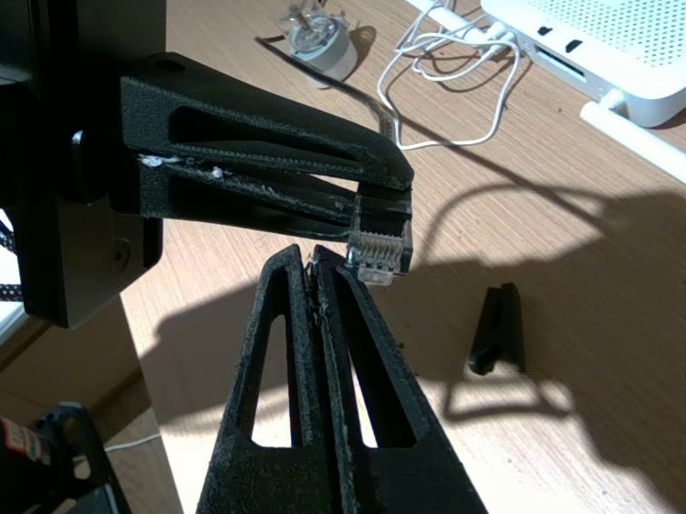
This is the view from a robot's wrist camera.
Query: How far do you reckon the spot at 559,441 is from the black clip located at 498,327?
Result: 0.075 m
Query: Could you work out the distance between the spot at 617,169 and the router located at 650,37?
Result: 0.079 m
Query: what is distance of the router located at 650,37 to the camera
Result: 0.392 m
Query: Tell me the distance from the camera to the black clip located at 498,327.
Result: 0.381 m
Query: Of the spot at 559,441 and the spot at 345,81, which one is farther from the camera?
Result: The spot at 345,81
Query: Determine whether the spot at 603,310 is positioned at a distance of less than 0.6 m from the camera. (yes/no)
Result: Yes
